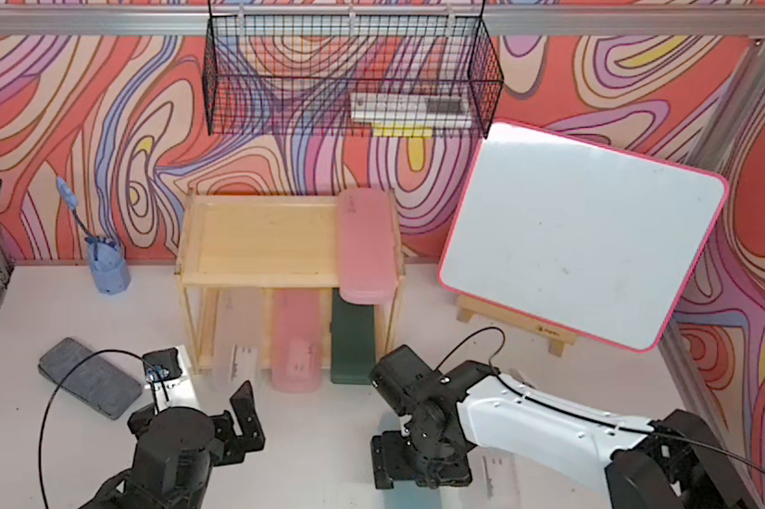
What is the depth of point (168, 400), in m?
0.68
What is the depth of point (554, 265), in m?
1.05
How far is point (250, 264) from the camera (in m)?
0.94
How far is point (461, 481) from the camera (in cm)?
85.2
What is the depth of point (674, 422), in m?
0.53
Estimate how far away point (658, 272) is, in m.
0.99
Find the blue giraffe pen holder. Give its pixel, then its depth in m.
(110, 271), 1.147 m
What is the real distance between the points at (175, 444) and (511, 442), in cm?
30.7
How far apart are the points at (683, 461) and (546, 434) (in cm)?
10.4
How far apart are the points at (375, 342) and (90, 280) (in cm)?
51.1
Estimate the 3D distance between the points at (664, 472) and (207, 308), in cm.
75.2
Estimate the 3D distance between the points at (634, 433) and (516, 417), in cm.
10.4
